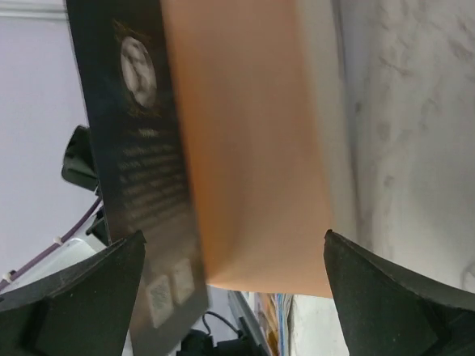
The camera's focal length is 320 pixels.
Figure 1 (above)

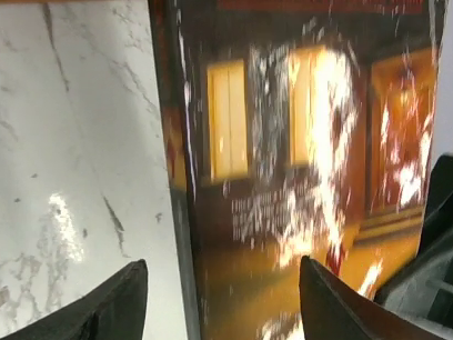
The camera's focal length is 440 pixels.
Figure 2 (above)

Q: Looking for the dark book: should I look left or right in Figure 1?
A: Left
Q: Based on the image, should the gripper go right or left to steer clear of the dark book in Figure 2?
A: Left
